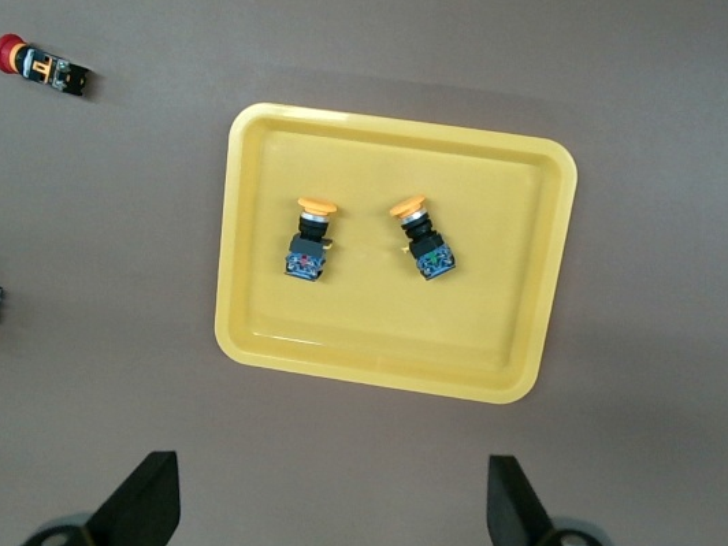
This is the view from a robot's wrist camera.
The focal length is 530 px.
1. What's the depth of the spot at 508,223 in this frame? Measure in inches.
20.9
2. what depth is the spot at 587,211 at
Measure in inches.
20.4
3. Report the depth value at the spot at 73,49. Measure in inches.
21.3
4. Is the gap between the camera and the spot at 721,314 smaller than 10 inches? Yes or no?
No
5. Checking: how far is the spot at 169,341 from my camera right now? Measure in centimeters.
59.2
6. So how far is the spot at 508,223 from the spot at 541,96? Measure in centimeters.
12.5
